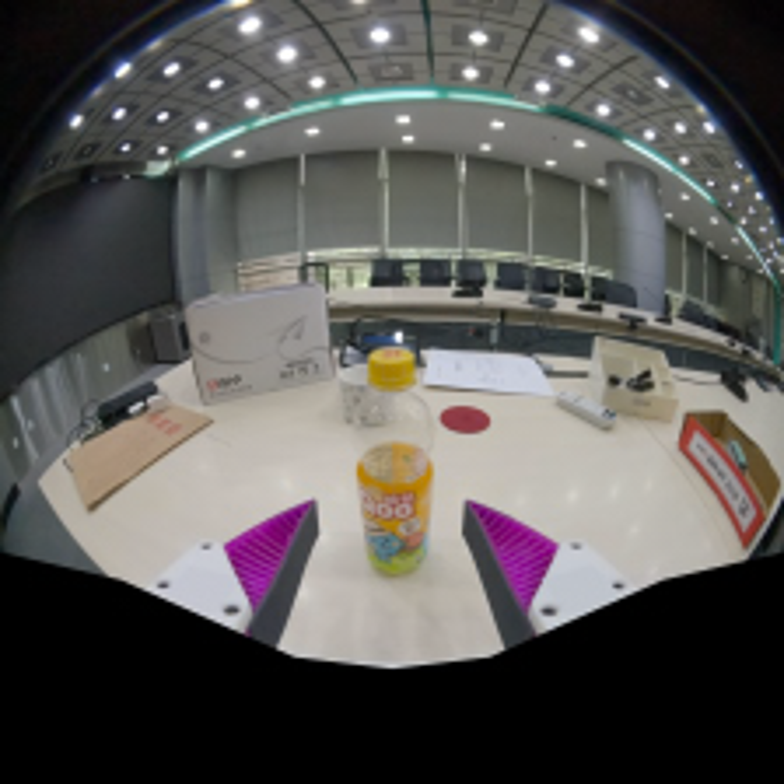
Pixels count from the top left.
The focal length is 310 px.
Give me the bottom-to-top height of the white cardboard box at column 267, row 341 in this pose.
8.5 in
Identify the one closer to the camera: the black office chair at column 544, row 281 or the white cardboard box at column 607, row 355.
The white cardboard box
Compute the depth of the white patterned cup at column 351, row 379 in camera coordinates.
21.9 in
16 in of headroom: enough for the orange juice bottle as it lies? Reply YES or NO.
YES
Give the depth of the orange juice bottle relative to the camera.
7.7 in
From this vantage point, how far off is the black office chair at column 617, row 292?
105.6 in
